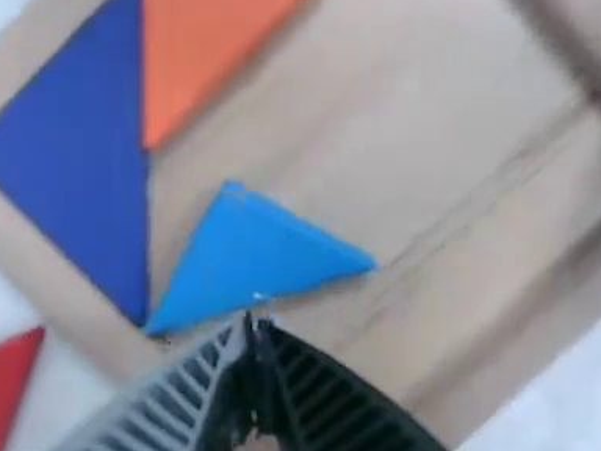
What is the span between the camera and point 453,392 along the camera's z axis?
0.488 feet

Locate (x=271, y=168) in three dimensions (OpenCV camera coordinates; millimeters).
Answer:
(-6, -12, 143)

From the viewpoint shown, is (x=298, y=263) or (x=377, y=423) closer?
(x=377, y=423)

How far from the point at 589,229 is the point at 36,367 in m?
0.12

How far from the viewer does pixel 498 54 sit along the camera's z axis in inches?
5.49

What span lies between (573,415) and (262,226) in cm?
7.7

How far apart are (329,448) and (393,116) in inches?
2.80

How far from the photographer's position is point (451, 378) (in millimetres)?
149

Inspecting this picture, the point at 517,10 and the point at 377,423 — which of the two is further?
the point at 517,10

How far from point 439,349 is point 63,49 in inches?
3.77

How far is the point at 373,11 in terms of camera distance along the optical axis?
0.14 meters

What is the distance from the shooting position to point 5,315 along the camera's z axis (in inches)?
5.87

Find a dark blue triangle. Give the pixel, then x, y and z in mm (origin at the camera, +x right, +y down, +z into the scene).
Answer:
(75,154), at (-43, -14, 136)

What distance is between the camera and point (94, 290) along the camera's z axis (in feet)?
0.46

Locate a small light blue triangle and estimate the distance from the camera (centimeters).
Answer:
(257, 251), 14.1 centimeters

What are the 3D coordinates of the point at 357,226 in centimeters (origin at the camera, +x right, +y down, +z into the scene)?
(1.2, 0.0, 14.5)

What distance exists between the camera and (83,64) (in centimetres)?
13.3

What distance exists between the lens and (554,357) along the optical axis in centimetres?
14.7

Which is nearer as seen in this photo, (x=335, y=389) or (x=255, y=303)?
(x=335, y=389)
